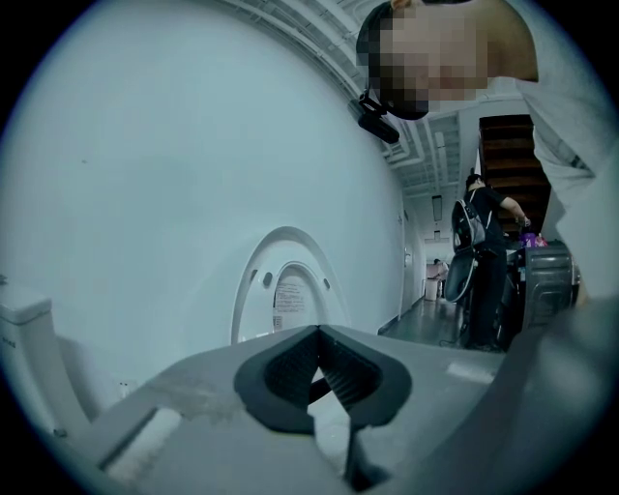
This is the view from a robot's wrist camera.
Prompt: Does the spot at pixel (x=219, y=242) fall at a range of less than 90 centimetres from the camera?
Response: Yes

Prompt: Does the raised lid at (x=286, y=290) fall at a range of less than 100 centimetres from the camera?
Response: Yes

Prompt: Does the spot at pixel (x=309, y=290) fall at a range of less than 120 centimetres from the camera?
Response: Yes

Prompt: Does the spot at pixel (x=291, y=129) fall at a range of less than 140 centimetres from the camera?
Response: Yes

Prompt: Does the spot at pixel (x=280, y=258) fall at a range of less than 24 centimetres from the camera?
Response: No

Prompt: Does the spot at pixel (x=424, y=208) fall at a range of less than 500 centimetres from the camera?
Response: Yes

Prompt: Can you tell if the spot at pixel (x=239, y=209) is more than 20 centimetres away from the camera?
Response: Yes

